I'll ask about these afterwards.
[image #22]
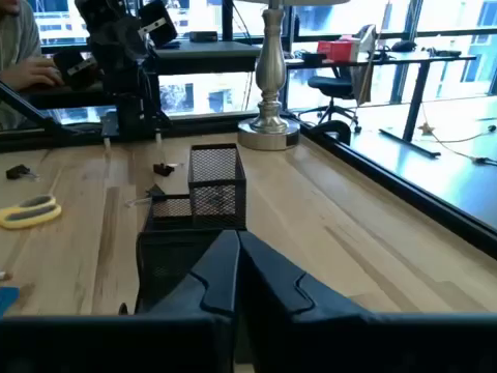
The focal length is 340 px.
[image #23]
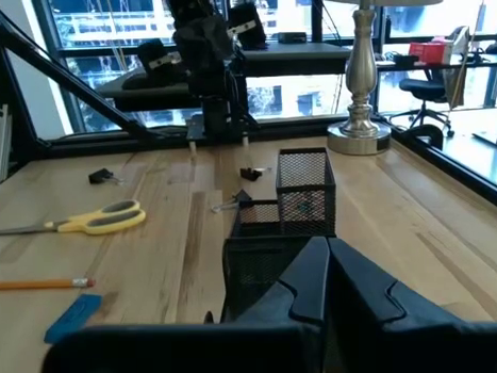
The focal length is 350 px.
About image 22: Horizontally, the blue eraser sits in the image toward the left.
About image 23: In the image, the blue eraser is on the left.
